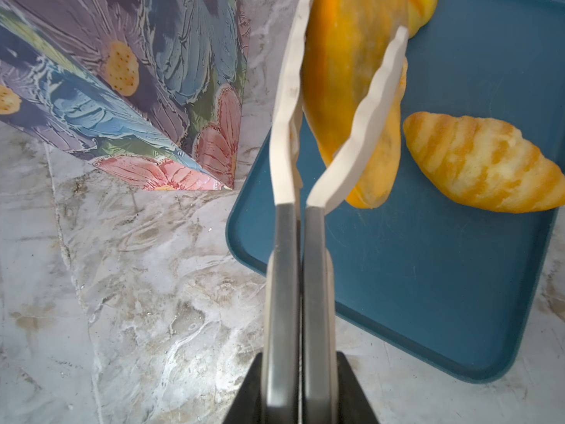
Estimate, in the real 3D scene, the distance from the oblong loaf at (348, 67) to the ridged roll at (485, 164).
Roughly 15.7 cm.
Compare pixel (460, 73) with the oblong loaf at (348, 67): which one is closer to the camera?
The oblong loaf at (348, 67).
Estimate depth: the ridged roll at (485, 164).
Roughly 19.3 cm.
